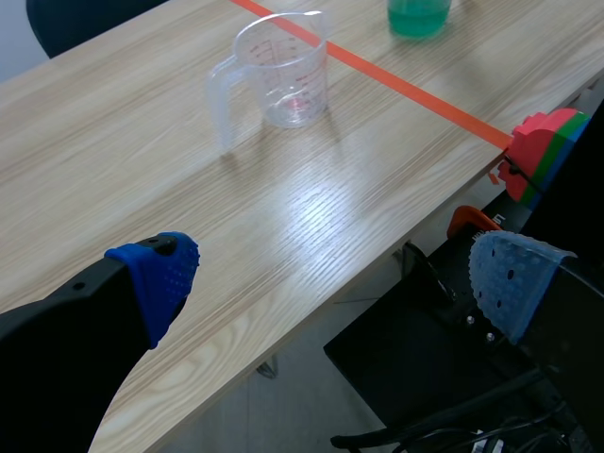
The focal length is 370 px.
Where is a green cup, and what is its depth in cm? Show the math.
Pixel: (418, 19)
Edges: (389, 19), (445, 19)
Size in the image = 445 − 389 = 56 px
Real size ≈ 6.9 cm
Depth = focal length × real size ÷ size in the image = 370 × 6.9 ÷ 56 = 45.6 cm
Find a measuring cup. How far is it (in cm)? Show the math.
Pixel: (279, 52)
Edges: (255, 21), (286, 127)
Size in the image = √((286 − 255)² + (127 − 21)²) = 110 px
Real size ≈ 10.9 cm
Depth = focal length × real size ÷ size in the image = 370 × 10.9 ÷ 110 = 36.7 cm
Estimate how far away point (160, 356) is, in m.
0.286
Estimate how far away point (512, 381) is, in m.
0.407
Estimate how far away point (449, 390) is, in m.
0.446
